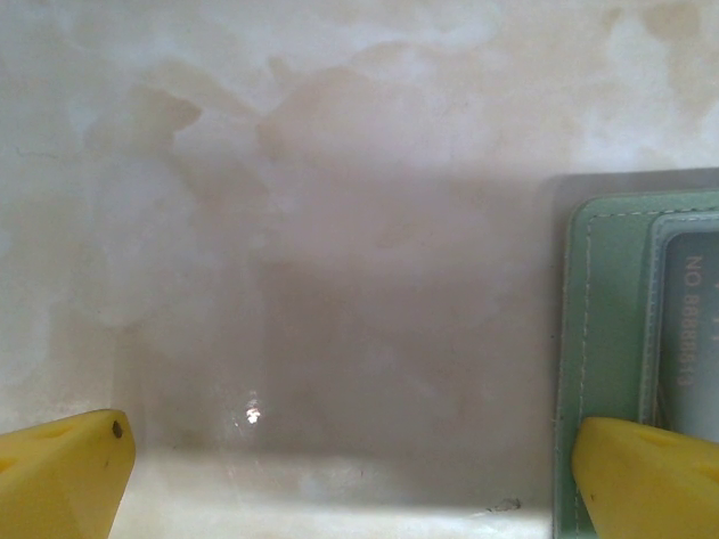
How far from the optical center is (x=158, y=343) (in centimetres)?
9.5

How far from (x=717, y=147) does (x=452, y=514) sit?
93mm

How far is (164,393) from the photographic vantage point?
9.7 cm

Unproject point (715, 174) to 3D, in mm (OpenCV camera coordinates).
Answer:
(69, -18, 88)

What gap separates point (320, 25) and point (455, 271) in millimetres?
54

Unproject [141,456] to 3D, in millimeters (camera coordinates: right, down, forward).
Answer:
(-49, 42, 100)

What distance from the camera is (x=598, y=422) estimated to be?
8.8cm

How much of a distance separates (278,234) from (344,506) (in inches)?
2.47

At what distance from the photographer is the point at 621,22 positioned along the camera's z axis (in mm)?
84

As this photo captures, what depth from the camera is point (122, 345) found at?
9.6 centimetres

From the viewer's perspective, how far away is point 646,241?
83 millimetres

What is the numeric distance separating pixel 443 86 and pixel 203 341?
0.234 ft

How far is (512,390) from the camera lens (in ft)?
0.312

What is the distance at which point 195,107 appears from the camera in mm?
88

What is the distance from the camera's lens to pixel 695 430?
86 millimetres

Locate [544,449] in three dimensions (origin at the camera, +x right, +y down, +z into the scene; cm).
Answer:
(4.0, 3.9, 9.7)

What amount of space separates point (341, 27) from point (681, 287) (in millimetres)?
80

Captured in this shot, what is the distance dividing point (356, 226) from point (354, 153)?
0.014 meters
